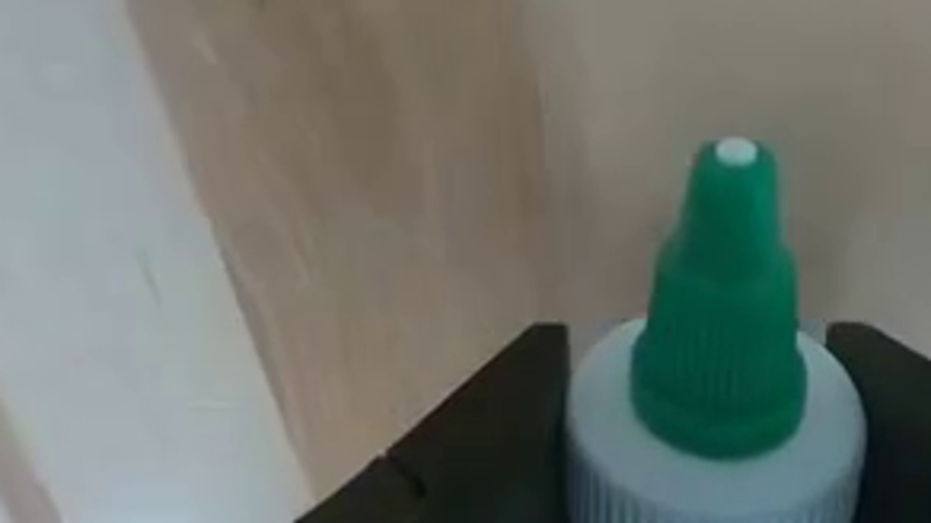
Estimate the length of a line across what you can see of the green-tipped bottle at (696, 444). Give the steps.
Actual span ≈ 2.4 cm
Edges: (568, 439), (861, 452)
Span in pixels = √((861 - 568)² + (452 - 439)²) = 293 px
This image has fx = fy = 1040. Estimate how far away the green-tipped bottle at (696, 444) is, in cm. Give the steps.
Distance from the camera = focal length · actual span / span in pixels = 1040 · 2.4 / 293 = 8.5 cm
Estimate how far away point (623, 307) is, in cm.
11.6
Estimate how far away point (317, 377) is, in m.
0.124
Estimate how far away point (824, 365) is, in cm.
9.3
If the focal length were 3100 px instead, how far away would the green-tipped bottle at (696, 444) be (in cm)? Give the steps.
Distance from the camera = focal length · actual span / span in pixels = 3100 · 2.4 / 293 = 25.4 cm
